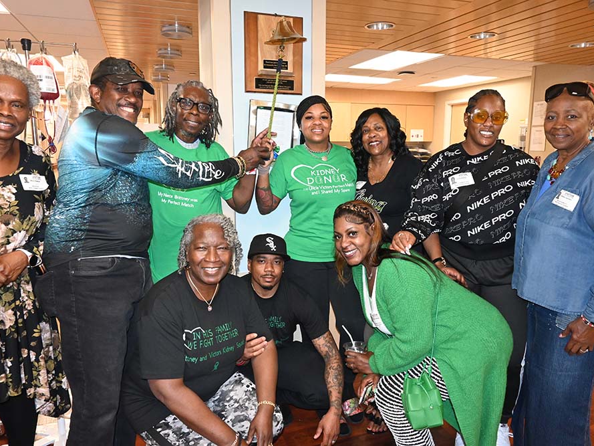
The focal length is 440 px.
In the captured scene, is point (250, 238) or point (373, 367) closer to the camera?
point (373, 367)

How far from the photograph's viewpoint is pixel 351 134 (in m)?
2.55

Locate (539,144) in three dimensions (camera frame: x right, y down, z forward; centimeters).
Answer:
(412, -133, 743)

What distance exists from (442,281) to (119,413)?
1.46 m

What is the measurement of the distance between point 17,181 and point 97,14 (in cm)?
306

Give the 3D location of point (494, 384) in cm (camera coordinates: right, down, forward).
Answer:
(81, 66, 181)

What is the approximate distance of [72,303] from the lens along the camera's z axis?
5.25 feet

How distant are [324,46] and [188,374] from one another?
6.82 ft

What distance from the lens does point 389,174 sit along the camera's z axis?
7.81 feet

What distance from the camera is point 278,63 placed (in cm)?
235

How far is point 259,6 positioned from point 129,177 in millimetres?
1494

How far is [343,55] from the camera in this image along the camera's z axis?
19.5ft

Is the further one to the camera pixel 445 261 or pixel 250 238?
pixel 250 238

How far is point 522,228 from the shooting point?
1847 mm

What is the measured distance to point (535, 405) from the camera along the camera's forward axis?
5.89 ft

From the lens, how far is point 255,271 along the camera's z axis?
2.27 meters

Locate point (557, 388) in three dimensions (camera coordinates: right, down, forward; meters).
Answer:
(1.02, 0.65, 1.71)

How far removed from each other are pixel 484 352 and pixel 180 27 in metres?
3.99

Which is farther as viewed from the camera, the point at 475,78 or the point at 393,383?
the point at 475,78

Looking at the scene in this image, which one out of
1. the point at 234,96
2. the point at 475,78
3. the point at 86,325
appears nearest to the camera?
the point at 86,325

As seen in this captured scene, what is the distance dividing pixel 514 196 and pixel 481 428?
1033 millimetres

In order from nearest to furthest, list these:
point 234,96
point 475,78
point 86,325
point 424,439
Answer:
point 86,325
point 424,439
point 234,96
point 475,78

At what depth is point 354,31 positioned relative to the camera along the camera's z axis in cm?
458
